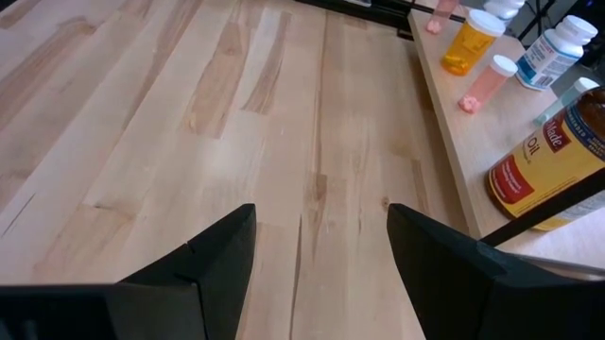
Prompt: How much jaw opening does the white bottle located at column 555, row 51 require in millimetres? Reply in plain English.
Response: Best guess: 52 mm.

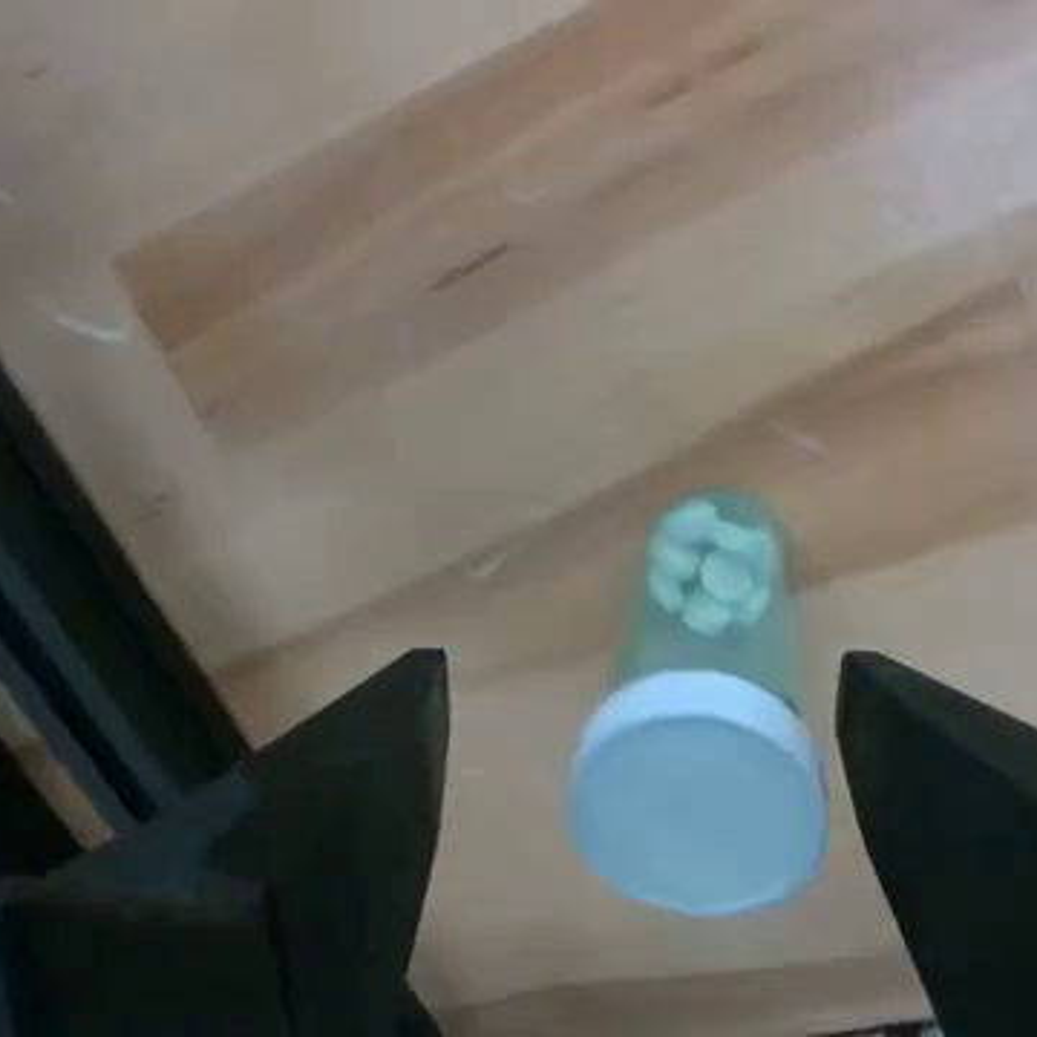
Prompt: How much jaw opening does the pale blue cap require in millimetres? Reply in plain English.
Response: Best guess: 27 mm.

